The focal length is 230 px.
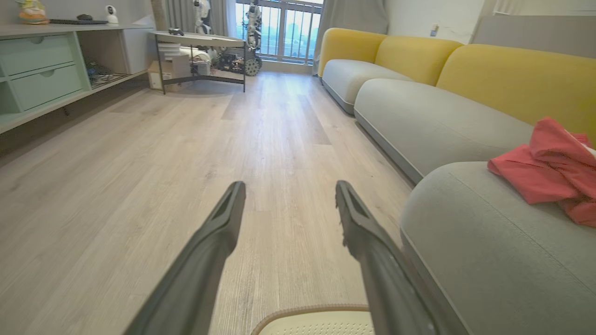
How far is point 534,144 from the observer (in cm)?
43.3

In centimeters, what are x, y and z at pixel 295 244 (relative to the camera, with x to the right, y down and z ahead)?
(0.0, 27.2, 73.6)

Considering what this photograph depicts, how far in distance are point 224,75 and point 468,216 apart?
3.02 meters

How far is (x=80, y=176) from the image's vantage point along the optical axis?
908mm

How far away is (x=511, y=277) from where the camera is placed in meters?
0.37

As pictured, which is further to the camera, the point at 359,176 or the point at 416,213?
the point at 359,176

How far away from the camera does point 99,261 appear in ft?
1.99

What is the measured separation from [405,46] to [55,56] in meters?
2.54

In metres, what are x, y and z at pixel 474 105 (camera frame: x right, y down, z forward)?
(0.918, -0.281, 1.138)

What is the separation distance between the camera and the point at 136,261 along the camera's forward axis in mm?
622

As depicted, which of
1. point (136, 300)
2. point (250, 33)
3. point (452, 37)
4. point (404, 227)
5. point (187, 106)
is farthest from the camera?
point (250, 33)

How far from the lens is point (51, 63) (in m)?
1.05

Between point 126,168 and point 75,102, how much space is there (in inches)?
44.34

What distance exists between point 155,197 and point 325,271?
669 mm

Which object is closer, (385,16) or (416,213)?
(416,213)

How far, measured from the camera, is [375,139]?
4.790ft

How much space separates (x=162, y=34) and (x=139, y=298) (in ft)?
6.30

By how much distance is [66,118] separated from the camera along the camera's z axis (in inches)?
53.22

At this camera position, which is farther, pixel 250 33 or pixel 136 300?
pixel 250 33

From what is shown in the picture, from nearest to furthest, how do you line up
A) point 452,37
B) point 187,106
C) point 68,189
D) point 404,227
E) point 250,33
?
point 404,227
point 68,189
point 187,106
point 452,37
point 250,33

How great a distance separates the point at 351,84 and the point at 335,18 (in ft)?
6.52

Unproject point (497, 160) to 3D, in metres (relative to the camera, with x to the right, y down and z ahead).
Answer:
(0.458, 0.001, 0.500)

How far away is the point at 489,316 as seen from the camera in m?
0.39
